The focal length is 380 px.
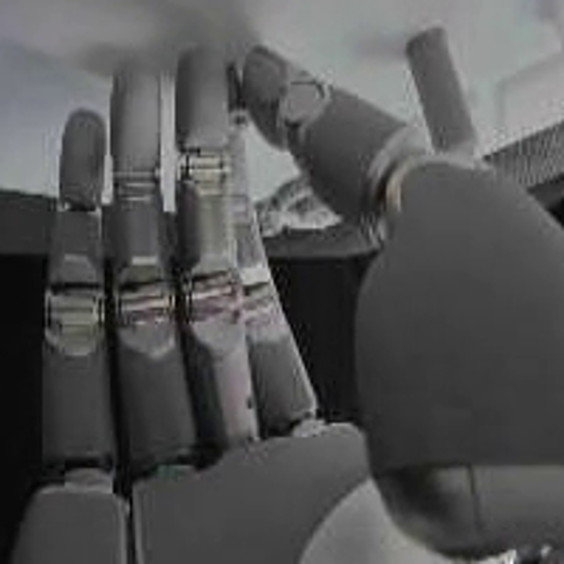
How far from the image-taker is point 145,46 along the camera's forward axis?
0.100 metres

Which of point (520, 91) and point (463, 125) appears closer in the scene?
point (463, 125)

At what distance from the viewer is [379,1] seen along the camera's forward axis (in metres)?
0.104

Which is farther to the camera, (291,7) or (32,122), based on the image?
(32,122)

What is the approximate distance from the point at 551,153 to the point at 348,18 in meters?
0.470

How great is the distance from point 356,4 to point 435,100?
0.126 ft

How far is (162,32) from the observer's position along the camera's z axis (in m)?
0.097

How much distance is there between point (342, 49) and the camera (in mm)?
121

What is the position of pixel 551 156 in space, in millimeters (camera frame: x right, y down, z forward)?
(377, -131, 428)

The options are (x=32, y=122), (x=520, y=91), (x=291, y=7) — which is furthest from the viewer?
(x=520, y=91)

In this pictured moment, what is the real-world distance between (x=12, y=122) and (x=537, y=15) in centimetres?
23.1

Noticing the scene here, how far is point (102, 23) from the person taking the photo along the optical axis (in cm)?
8.8

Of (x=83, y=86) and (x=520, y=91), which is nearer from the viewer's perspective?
(x=83, y=86)

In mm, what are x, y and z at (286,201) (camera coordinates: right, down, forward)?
(3, -46, 270)

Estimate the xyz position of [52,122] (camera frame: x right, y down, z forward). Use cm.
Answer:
(-9.4, -4.7, 13.1)

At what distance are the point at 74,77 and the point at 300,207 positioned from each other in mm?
182

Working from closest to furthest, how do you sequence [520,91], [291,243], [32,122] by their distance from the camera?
[32,122] → [520,91] → [291,243]

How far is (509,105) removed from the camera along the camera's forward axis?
0.724 ft

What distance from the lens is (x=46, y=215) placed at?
0.227 meters

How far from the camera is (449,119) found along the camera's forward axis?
0.374 ft

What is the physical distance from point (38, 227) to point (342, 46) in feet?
0.754

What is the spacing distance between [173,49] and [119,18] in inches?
0.79

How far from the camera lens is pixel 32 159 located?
0.152 meters
